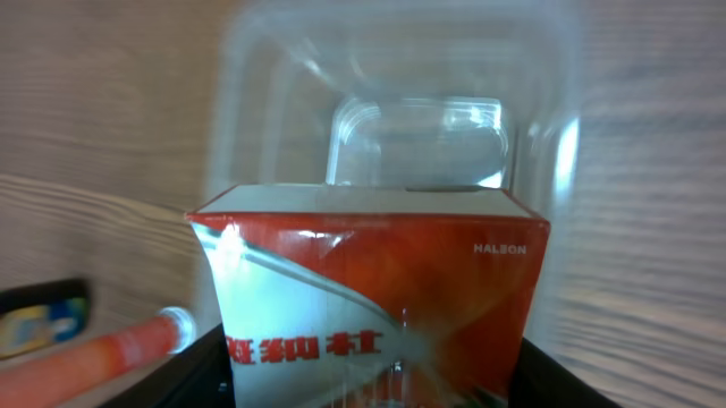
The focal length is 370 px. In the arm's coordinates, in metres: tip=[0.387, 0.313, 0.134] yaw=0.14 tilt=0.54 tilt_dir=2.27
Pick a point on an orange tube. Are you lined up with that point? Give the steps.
Orange tube: pixel (41, 383)
Spot straight below the gripper: (358, 337)
Offset right in the picture ≈ -0.192 m
Offset up in the picture ≈ -0.060 m
Picture right, in the arm's axes = (cos(yaw), sin(yaw)) = (cos(0.14), sin(0.14)) = (0.990, 0.140)
Picture up, in the arm's axes = (-sin(yaw), cos(yaw)) = (-0.140, 0.990)
Move = offset right * picture right + offset up * picture up = -0.192 * (0.990, 0.140) + (-0.060) * (-0.140, 0.990) = (-0.182, -0.086) m
Target = tip + move = (0.387, 0.313) + (-0.182, -0.086) = (0.205, 0.227) m
Length of the move = sqrt((-0.182)^2 + (-0.086)^2) = 0.201 m
Lined up (within 0.02 m)? 0.201 >= 0.02, so no
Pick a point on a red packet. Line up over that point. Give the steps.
Red packet: pixel (377, 279)
Spot straight below the gripper: (358, 337)
Offset right in the picture ≈ 0.013 m
Offset up in the picture ≈ 0.020 m
Picture right, in the arm's axes = (cos(yaw), sin(yaw)) = (cos(0.14), sin(0.14)) = (0.990, 0.140)
Picture up, in the arm's axes = (-sin(yaw), cos(yaw)) = (-0.140, 0.990)
Move = offset right * picture right + offset up * picture up = 0.013 * (0.990, 0.140) + 0.020 * (-0.140, 0.990) = (0.010, 0.022) m
Target = tip + move = (0.387, 0.313) + (0.010, 0.022) = (0.397, 0.335) m
Length of the move = sqrt(0.010^2 + 0.022^2) = 0.024 m
Lined up before moving (within 0.02 m)? 0.024 >= 0.02, so no
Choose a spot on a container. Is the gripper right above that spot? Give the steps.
Container: pixel (387, 94)
Spot straight below the gripper: (358, 337)
Offset right in the picture ≈ -0.028 m (as if seen from straight overhead; perspective puts the point's pixel right of the landing spot)
Offset up in the picture ≈ 0.110 m
Picture right, in the arm's axes = (cos(yaw), sin(yaw)) = (cos(0.14), sin(0.14)) = (0.990, 0.140)
Picture up, in the arm's axes = (-sin(yaw), cos(yaw)) = (-0.140, 0.990)
Move = offset right * picture right + offset up * picture up = -0.028 * (0.990, 0.140) + 0.110 * (-0.140, 0.990) = (-0.043, 0.105) m
Target = tip + move = (0.387, 0.313) + (-0.043, 0.105) = (0.344, 0.418) m
Length of the move = sqrt((-0.043)^2 + 0.105^2) = 0.113 m
Lined up (within 0.02 m)? 0.113 >= 0.02, so no
